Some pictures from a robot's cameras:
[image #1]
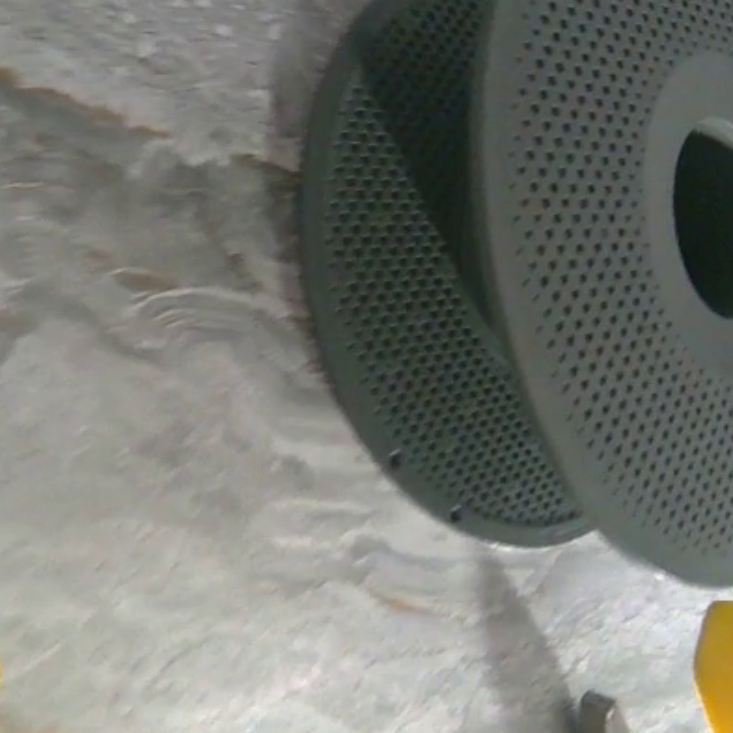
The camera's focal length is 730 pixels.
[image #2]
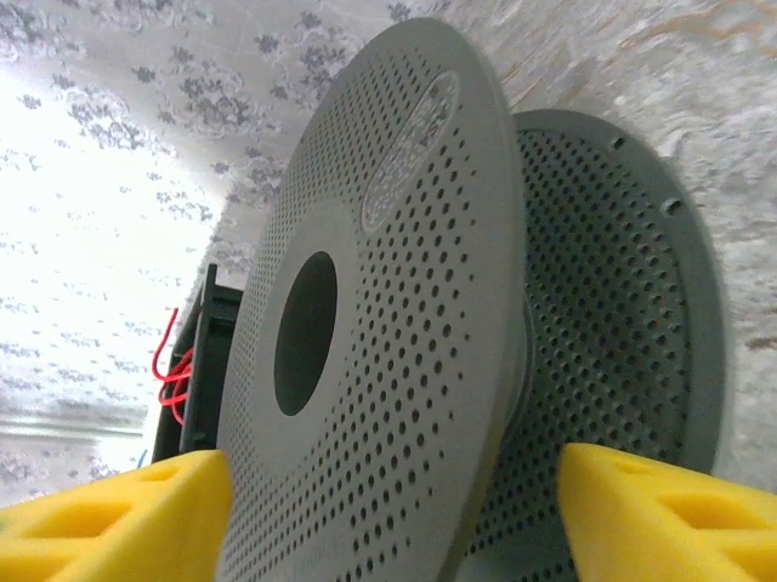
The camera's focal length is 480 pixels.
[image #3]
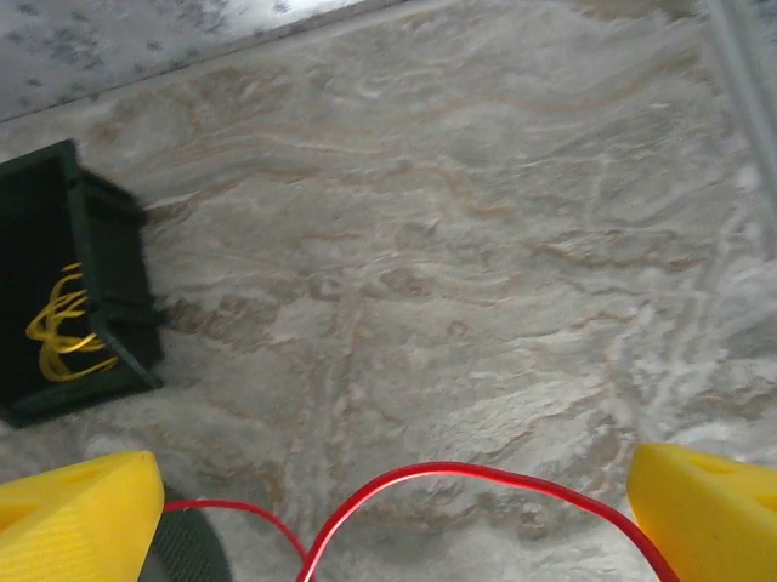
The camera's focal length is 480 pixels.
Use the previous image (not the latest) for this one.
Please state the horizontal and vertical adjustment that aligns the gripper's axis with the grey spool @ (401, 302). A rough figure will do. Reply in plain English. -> 1 mm to the right and 28 mm up, then it's aligned.
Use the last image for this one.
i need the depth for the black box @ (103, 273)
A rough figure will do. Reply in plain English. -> Depth: 321 mm.
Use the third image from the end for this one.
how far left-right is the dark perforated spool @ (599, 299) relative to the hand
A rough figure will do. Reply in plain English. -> 58 mm to the right to line up with the dark perforated spool @ (599, 299).
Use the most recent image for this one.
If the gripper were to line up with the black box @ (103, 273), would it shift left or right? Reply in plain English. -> Left!
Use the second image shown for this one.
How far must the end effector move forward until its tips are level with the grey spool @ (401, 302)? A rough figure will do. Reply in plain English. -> 19 mm in the pointing direction.
